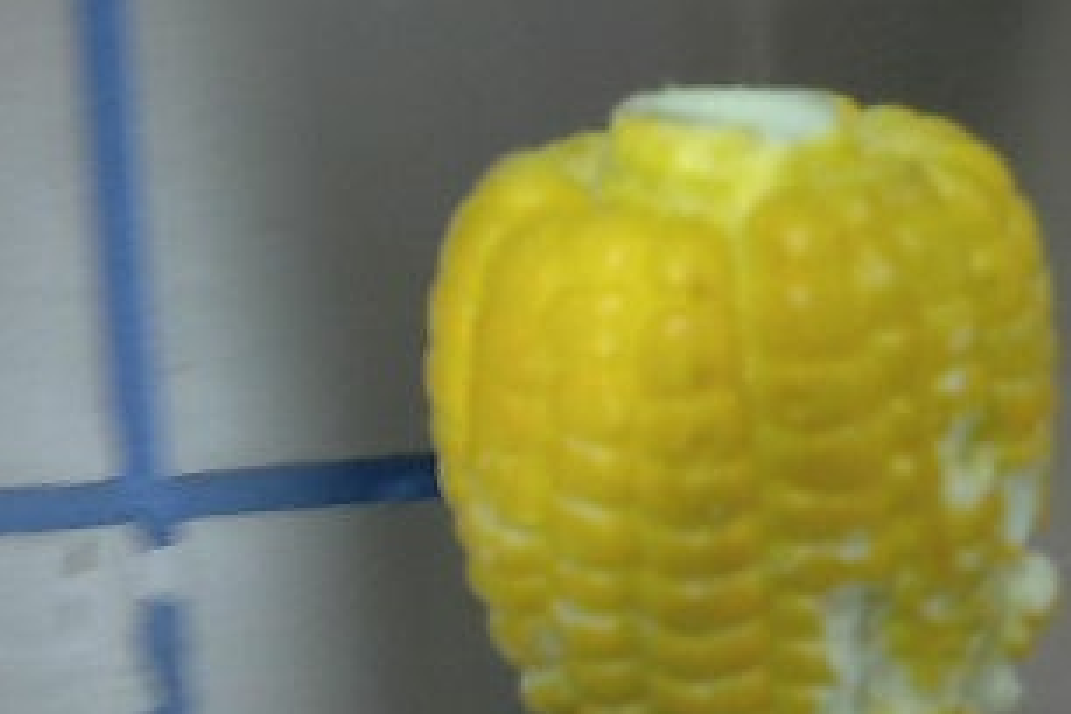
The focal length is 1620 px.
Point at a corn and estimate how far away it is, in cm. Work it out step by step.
Position in the image: (736, 372)
Edges: (466, 548), (1026, 540)
Span in the image = sqrt((1026 - 466)^2 + (548 - 540)^2) = 560 px
Real span: about 4.8 cm
Depth = focal length * real span / span in the image = 1620 * 4.8 / 560 = 13.9 cm
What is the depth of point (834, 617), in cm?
13.0
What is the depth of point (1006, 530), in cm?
13.8
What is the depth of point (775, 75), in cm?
34.0
